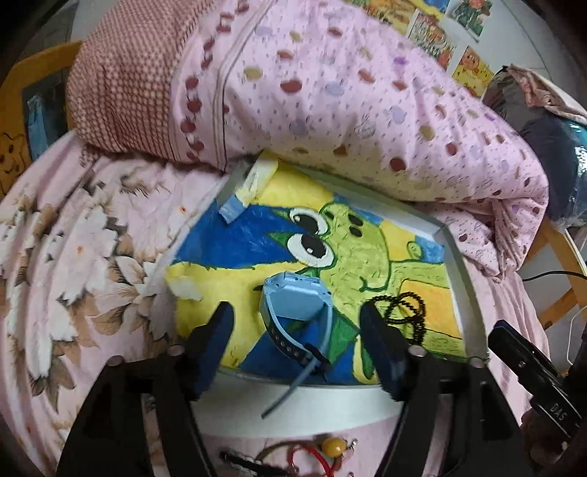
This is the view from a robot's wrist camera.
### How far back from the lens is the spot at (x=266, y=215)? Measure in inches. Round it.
10 inches, roughly.

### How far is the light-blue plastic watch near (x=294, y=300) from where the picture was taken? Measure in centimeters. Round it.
17 centimeters.

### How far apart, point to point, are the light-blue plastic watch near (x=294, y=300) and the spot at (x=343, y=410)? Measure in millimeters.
I get 108 millimeters.

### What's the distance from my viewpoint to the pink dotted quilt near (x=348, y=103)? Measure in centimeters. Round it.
The pink dotted quilt near (x=348, y=103) sits about 18 centimeters away.

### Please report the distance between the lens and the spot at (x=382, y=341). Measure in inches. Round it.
I'd say 3 inches.

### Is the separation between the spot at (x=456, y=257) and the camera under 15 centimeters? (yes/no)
No

